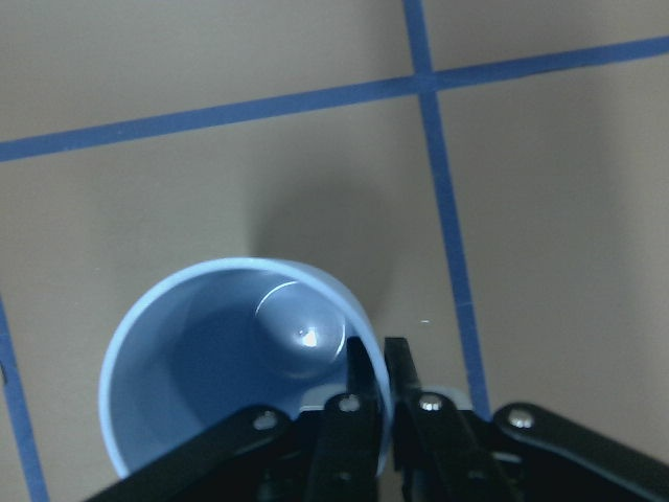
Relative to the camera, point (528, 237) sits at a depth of 10 inches.
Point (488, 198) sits 10 inches from the camera.
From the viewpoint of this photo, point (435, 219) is 10 inches away.
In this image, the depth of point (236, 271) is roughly 7 inches.
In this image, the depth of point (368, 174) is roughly 10 inches.
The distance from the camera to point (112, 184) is 10 inches.
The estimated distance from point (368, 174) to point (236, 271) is 4 inches.
